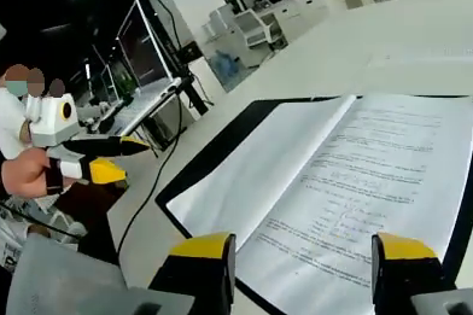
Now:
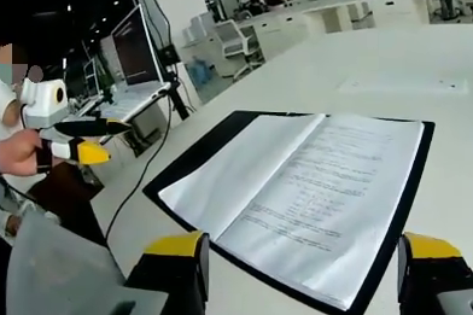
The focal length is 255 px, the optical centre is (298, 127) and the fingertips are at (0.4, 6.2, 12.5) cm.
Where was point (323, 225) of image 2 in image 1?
[360, 248]
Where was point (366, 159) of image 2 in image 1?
[411, 151]
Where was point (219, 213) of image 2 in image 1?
[232, 225]
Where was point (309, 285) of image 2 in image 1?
out of view
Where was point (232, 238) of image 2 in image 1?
[245, 265]
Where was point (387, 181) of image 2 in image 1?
[442, 181]
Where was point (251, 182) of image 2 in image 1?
[273, 184]
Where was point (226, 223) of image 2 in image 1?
[239, 243]
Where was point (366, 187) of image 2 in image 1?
[415, 191]
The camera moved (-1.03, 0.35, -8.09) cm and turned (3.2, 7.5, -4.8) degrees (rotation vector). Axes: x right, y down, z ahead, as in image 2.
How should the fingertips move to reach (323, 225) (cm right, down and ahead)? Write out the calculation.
Same point in image 1: (360, 248)
Lens distortion: too large to triangulate
Depth ≈ 26.6 cm
Right of the camera ≈ 2.8 cm
Down from the camera ≈ 10.8 cm
Offset = (right, down, depth) − fingertips = (2.8, 10.8, 26.6) − (0.4, 6.2, 12.5) = (2.4, 4.6, 14.1) cm
Between the fingers? no
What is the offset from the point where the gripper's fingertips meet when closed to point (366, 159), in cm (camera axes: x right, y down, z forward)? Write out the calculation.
Same point in image 1: (411, 151)
Lens distortion: small
Without the rotation = (411, 151) rotated by (-3.2, -7.5, 4.8) degrees = (371, 172)
Parallax in y = 172 − 159 = 13 px
Pixels from centre = 172 − 127 = 45 px
Depth = (focal length × move down − pixels from centre × move ahead) ÷ parallax = (255 × 0.35 − 45 × (-8.09)) ÷ 13 = (89.25 − (-364.05)) ÷ 13 = 453.3 ÷ 13 = 34.9 cm
Right of the camera ≈ 9.5 cm
Down from the camera ≈ 4.6 cm
Offset = (right, down, depth) − fingertips = (9.5, 4.6, 34.9) − (0.4, 6.2, 12.5) = (9.1, -1.6, 22.4) cm
Between the fingers? no
